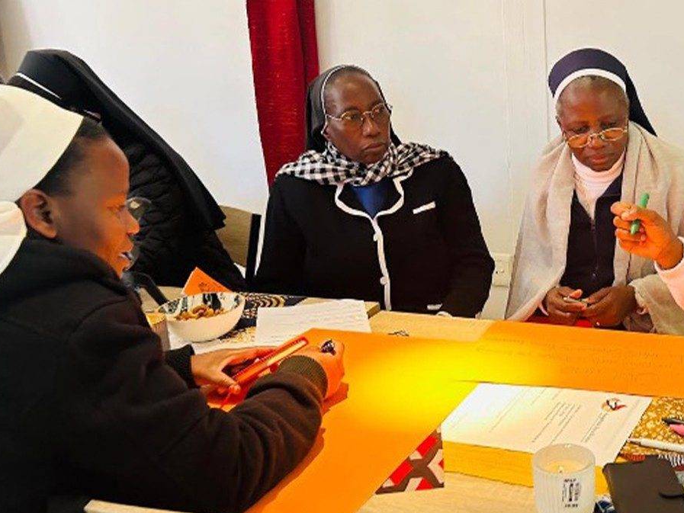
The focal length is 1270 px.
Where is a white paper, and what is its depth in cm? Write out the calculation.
Position in the image: (545, 418)
Opposite edges: (447, 418), (639, 418)
Span in pixels = 639 - 447 = 192 px
True span ~ 27.2 cm
Distance = focal length * true span / span in pixels = 1270 * 27.2 / 192 = 179.9 cm
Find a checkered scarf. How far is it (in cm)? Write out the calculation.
Position in the image: (356, 171)
Opposite edges: (275, 174), (444, 153)
Span in pixels = sqrt((444 - 275)**2 + (174 - 153)**2) = 170 px
True span ~ 36.8 cm
Distance = focal length * true span / span in pixels = 1270 * 36.8 / 170 = 274.9 cm
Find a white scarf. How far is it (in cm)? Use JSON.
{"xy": [627, 267], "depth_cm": 263.4}
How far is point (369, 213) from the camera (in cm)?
275.6
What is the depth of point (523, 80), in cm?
336.6
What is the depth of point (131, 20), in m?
3.76
